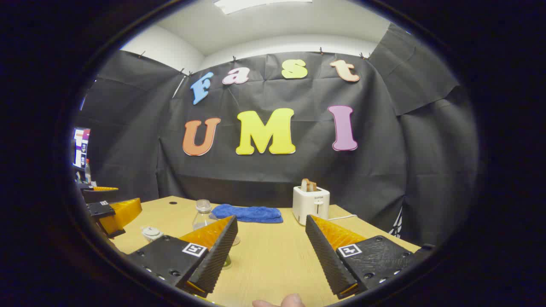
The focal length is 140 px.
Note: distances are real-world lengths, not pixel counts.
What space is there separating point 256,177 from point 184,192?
1.934 ft

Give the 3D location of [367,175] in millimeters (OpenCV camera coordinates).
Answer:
(578, 58, 695)

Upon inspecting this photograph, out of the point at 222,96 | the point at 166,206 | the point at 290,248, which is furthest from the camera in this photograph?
the point at 222,96

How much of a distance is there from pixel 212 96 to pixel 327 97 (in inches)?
33.39

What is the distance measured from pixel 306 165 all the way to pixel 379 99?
765 millimetres

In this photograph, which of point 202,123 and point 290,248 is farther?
point 202,123

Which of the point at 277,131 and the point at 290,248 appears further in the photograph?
the point at 277,131

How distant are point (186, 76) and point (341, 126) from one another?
5.294ft

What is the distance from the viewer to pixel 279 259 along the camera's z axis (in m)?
0.302

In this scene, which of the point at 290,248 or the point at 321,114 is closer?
the point at 290,248

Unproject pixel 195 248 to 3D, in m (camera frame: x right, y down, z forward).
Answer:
(-0.048, 0.059, 0.064)

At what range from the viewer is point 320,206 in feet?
1.675

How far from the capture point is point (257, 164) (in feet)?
2.656

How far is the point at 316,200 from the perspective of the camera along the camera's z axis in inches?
20.27

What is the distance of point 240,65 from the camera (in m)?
0.896

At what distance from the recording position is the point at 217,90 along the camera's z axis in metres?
0.912

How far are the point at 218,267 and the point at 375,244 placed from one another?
0.359 feet

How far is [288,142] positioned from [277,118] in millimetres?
182

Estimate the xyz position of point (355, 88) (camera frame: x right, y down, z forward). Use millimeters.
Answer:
(585, -618, 697)

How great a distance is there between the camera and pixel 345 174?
2.403 ft

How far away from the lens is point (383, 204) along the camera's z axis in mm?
655

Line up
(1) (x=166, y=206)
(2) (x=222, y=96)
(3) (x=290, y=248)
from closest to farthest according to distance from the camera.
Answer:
1. (3) (x=290, y=248)
2. (1) (x=166, y=206)
3. (2) (x=222, y=96)

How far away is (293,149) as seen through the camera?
0.779 metres
